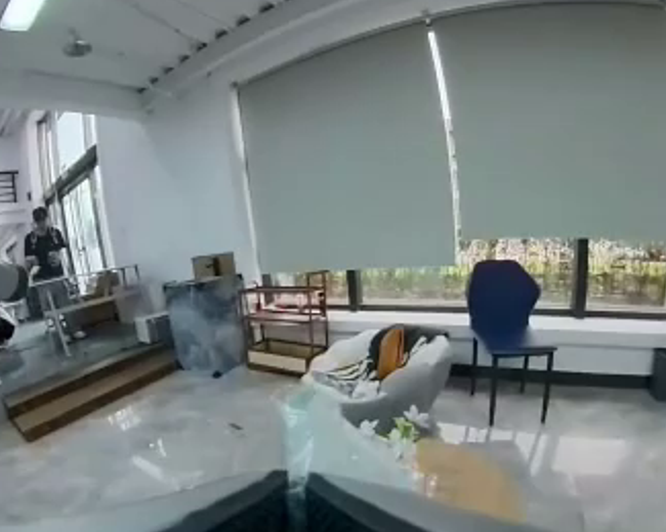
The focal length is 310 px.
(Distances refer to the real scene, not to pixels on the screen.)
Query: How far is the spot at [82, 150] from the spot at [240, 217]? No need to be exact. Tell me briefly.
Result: Around 4.2 m, point to point.
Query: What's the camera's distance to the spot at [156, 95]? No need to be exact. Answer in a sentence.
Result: It's roughly 2.9 m from the lens.
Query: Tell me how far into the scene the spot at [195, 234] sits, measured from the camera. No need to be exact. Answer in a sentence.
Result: The camera is 3.0 m from the spot at [195, 234].
